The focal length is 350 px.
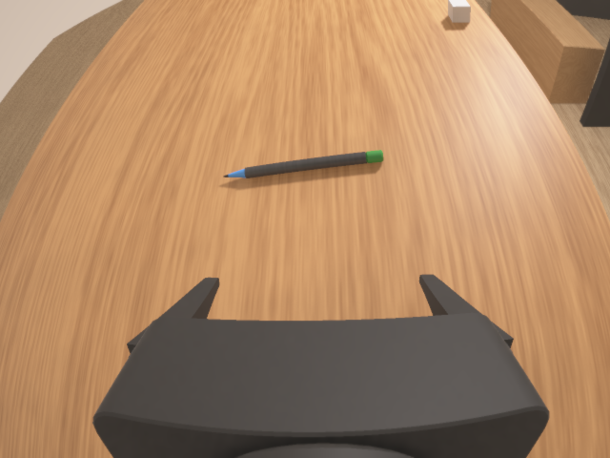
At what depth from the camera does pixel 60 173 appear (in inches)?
13.37

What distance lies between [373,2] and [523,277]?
365 millimetres

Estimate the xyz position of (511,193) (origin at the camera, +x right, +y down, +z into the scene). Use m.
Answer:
(0.132, -0.023, 0.200)

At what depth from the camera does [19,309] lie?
25.1cm

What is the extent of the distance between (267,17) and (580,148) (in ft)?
4.234

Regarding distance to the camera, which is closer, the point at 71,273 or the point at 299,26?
the point at 71,273

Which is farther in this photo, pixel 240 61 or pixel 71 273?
pixel 240 61

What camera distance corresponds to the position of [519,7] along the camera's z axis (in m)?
1.186

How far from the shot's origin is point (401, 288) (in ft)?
0.617

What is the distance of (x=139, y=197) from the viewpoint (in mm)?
277

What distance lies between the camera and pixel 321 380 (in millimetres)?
66

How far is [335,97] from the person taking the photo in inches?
11.10

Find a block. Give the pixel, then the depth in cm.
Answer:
[458,10], 29.9 cm

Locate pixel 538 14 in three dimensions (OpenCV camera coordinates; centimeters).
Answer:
(97.5, -90.6, 106.8)

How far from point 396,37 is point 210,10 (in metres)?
0.328

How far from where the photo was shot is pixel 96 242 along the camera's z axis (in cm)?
26.4

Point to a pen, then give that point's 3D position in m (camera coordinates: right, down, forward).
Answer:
(309,164), at (0.003, -0.044, 0.240)

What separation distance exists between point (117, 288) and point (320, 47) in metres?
0.293

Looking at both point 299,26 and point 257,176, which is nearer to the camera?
point 257,176
